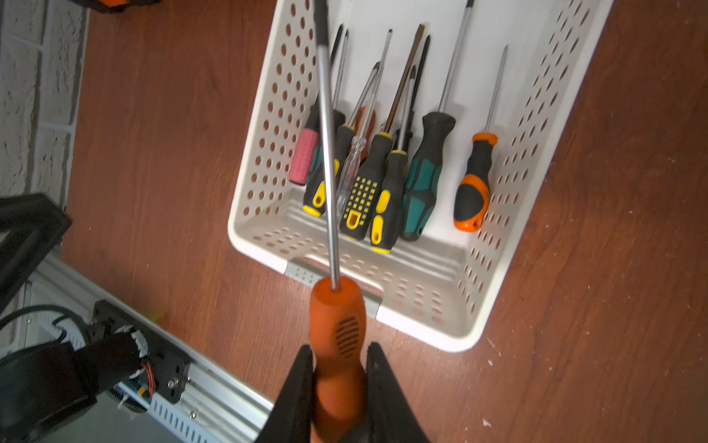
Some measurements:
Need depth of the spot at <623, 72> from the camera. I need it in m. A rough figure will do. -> 0.20 metres
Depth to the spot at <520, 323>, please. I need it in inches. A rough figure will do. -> 9 inches
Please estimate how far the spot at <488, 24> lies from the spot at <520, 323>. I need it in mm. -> 252 millimetres
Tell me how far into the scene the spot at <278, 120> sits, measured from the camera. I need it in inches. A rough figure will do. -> 9 inches
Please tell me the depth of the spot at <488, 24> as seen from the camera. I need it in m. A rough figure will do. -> 0.22 metres
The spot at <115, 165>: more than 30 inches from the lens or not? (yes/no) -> no
